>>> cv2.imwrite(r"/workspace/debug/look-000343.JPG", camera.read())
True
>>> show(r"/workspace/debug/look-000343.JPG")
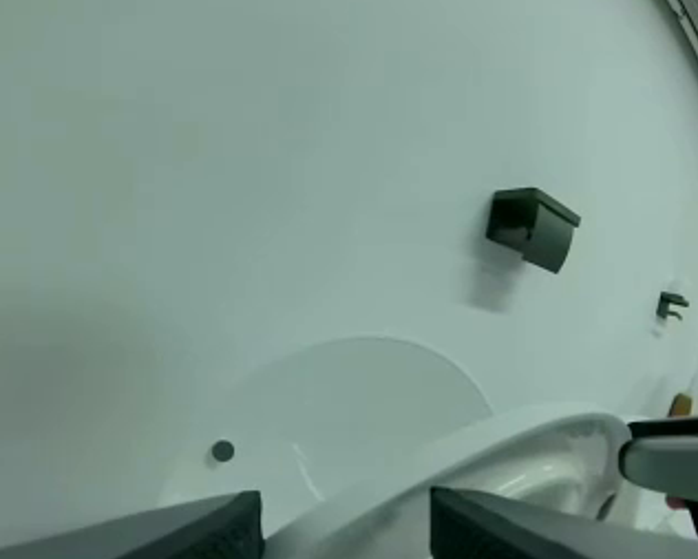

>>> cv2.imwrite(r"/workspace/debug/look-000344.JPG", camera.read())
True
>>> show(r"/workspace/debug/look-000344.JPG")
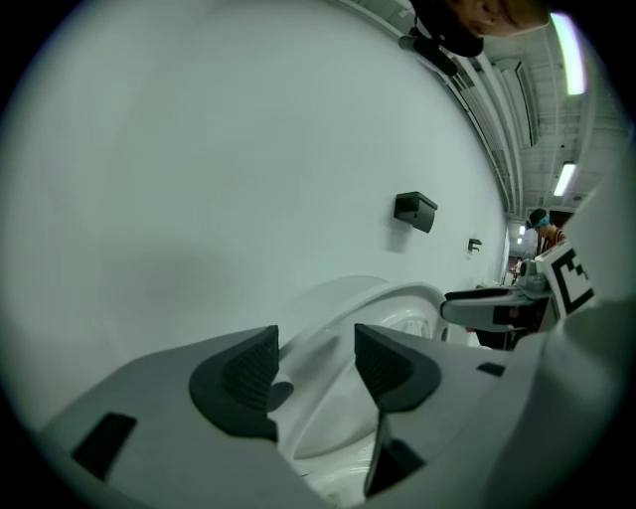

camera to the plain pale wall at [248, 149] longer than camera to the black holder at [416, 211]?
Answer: no
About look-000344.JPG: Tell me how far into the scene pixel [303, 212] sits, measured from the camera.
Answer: around 43.5 centimeters
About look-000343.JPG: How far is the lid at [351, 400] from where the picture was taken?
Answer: around 24.9 centimeters
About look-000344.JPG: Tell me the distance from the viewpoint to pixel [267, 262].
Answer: around 42.1 centimeters
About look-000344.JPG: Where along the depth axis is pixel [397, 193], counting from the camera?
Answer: around 55.9 centimeters
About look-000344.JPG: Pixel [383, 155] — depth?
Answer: around 50.4 centimeters
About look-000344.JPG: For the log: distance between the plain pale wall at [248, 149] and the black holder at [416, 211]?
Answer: around 59.4 centimeters
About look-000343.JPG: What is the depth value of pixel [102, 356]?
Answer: around 40.7 centimeters
